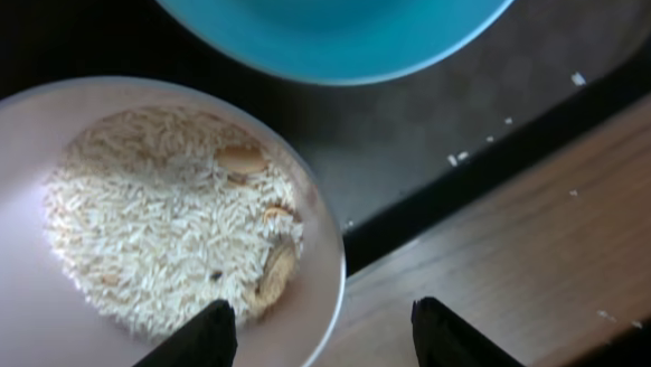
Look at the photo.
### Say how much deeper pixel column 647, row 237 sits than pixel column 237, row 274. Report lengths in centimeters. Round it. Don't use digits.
Five centimetres

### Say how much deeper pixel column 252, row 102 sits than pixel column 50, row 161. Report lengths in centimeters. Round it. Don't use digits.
Three centimetres

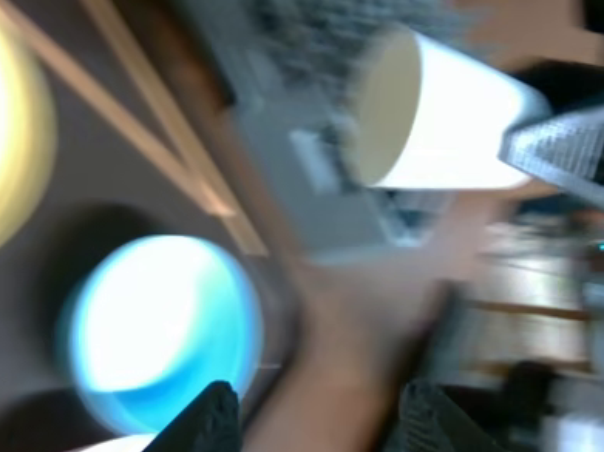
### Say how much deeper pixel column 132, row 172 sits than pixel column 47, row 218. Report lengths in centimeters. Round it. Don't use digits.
Five centimetres

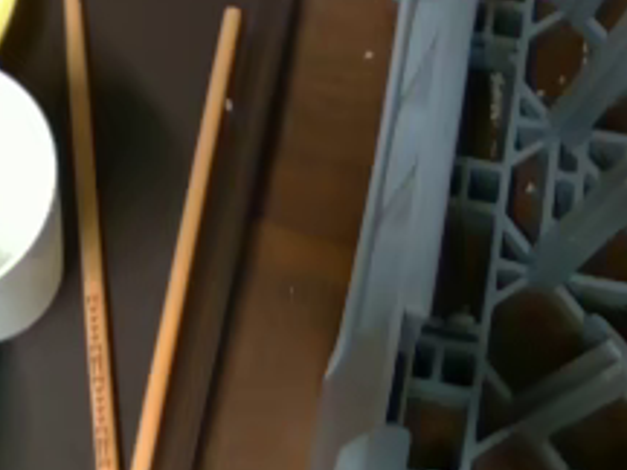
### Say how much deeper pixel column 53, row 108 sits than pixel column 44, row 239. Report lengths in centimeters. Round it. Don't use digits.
Nine centimetres

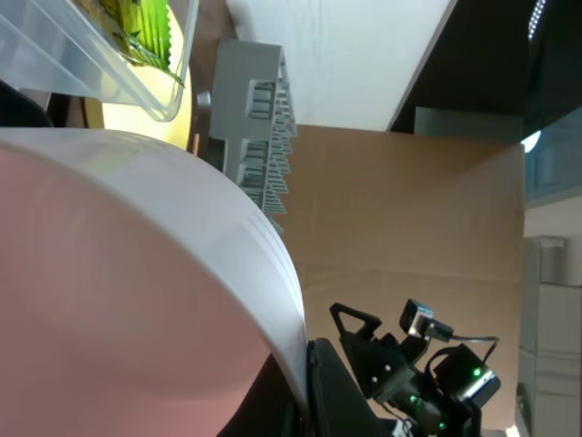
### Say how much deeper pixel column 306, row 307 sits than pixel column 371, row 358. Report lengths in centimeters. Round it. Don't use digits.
Sixty-five centimetres

